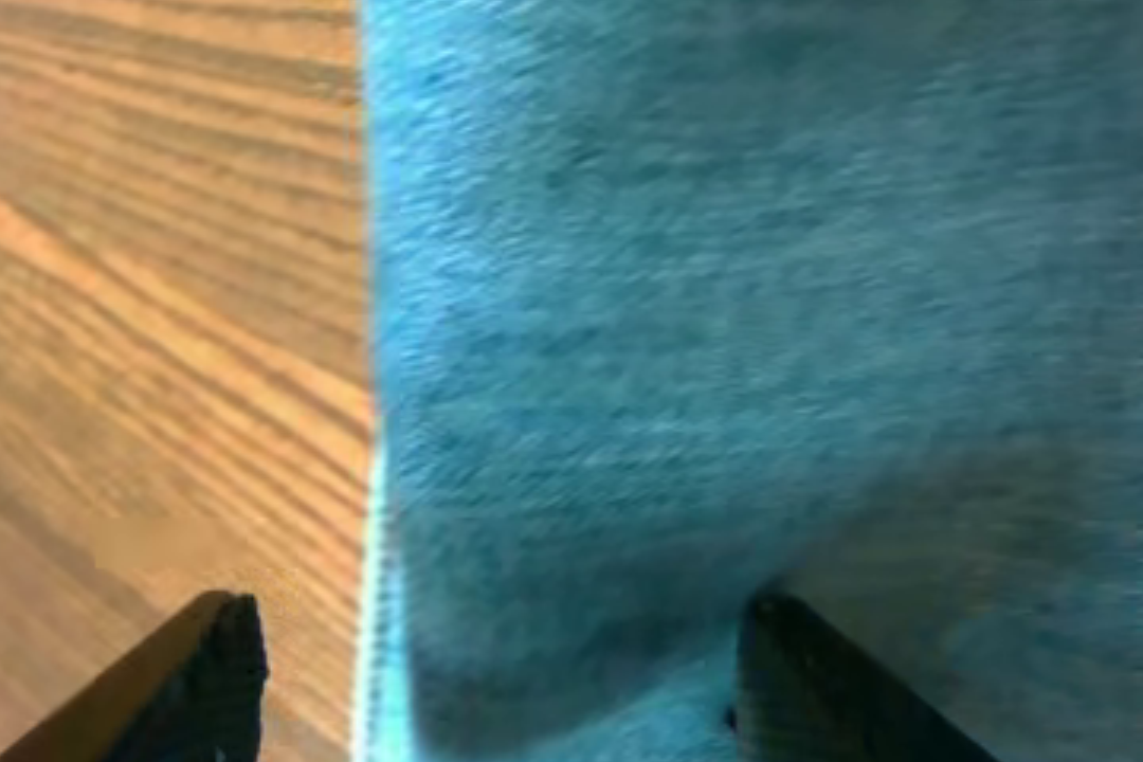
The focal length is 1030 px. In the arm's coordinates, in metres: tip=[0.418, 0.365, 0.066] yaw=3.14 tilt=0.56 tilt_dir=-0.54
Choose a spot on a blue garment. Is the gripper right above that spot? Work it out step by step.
Blue garment: at (941, 36)
Going straight down, the gripper lands at: (686, 468)
Error right in the image ≈ 0.029 m
Error up in the image ≈ 0.059 m
Image right, in the arm's axes = (cos(yaw), sin(yaw)) = (cos(3.14), sin(3.14)) = (-1.000, 0.002)
Image up, in the arm's axes = (-sin(yaw), cos(yaw)) = (-0.002, -1.000)
Move = error right × image right + error up × image up = 0.029 × (-1.000, 0.002) + 0.059 × (-0.002, -1.000) = (-0.029, -0.059) m
New position = tip + move = (0.418, 0.365) + (-0.029, -0.059) = (0.389, 0.306) m
Distance to move = √((-0.029)² + (-0.059)²) = 0.066 m
Lined up (within 0.02 m)? 0.066 ≥ 0.02, so no
